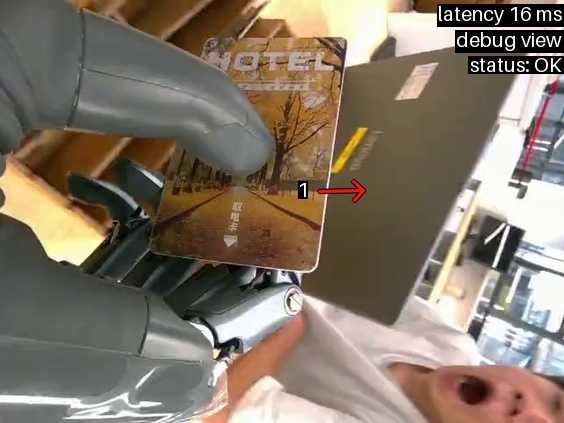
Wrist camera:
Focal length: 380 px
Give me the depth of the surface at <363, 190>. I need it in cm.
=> 39.2 centimeters
